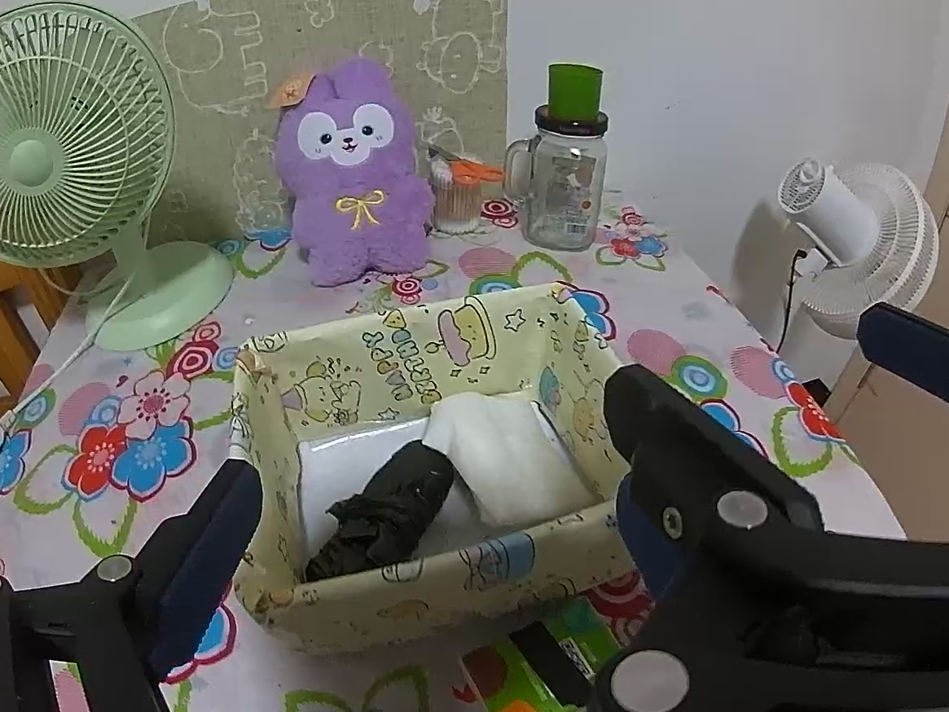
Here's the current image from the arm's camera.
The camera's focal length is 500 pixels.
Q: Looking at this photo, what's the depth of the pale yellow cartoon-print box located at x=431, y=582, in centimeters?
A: 16.4 centimeters
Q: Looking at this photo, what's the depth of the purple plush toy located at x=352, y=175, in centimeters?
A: 43.4 centimeters
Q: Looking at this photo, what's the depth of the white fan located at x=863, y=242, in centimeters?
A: 51.7 centimeters
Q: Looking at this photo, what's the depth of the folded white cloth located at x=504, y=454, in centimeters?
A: 26.7 centimeters
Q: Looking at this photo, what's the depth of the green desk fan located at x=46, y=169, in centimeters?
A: 25.4 centimeters
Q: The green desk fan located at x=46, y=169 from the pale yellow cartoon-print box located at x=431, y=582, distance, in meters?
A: 0.345 meters
